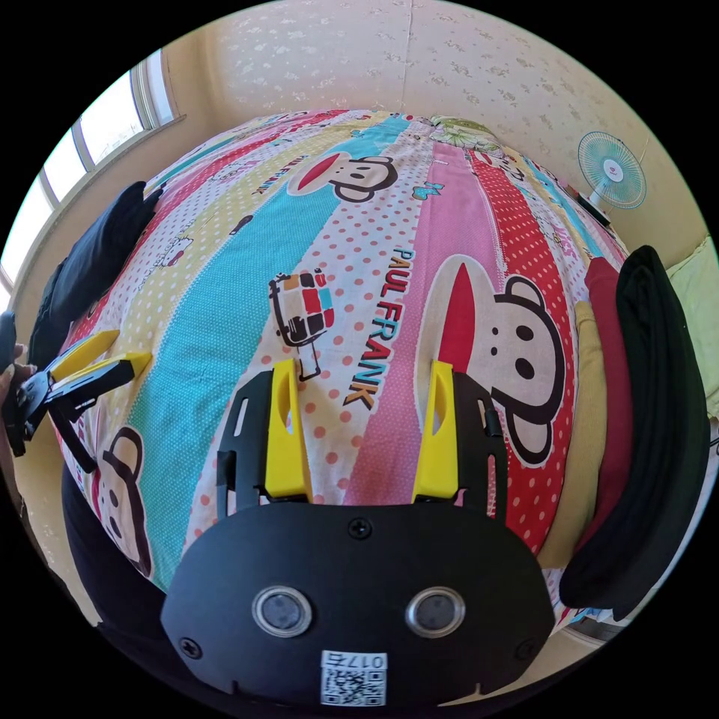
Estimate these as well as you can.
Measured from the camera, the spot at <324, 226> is 0.295 m away.
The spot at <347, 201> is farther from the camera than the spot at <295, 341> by 0.094 m.
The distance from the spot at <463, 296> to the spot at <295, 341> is 0.220 m.
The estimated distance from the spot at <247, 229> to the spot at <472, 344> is 0.398 m.
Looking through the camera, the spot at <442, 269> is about 0.267 m away.
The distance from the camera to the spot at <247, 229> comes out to 0.292 m.
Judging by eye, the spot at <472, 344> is 0.228 m from the camera.
